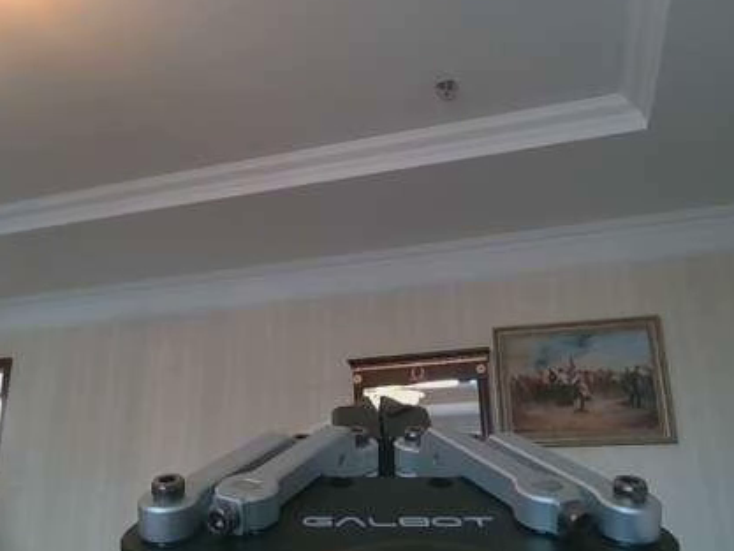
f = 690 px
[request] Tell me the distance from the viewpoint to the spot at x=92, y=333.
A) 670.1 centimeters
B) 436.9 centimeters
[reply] B) 436.9 centimeters
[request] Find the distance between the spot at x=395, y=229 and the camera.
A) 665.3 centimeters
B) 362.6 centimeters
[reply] B) 362.6 centimeters
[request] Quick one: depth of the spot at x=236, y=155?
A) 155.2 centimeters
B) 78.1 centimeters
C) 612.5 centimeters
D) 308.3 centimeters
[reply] D) 308.3 centimeters
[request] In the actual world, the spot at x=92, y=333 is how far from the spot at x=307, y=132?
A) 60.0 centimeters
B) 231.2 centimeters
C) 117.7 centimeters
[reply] B) 231.2 centimeters
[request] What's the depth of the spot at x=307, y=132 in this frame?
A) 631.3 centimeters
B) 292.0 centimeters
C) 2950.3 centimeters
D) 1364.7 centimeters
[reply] B) 292.0 centimeters
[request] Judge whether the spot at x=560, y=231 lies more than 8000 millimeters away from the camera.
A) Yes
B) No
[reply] B) No
